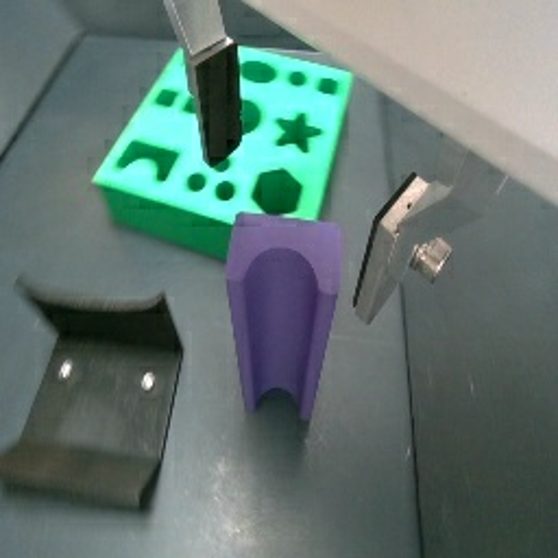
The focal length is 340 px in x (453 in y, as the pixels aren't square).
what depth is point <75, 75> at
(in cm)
51.7 cm
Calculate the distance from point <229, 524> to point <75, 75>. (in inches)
20.9 in
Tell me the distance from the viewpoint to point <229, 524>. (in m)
0.258 m
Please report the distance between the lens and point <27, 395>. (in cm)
30.0 cm
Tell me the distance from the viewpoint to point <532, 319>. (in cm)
24.1 cm
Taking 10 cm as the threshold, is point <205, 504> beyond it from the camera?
yes
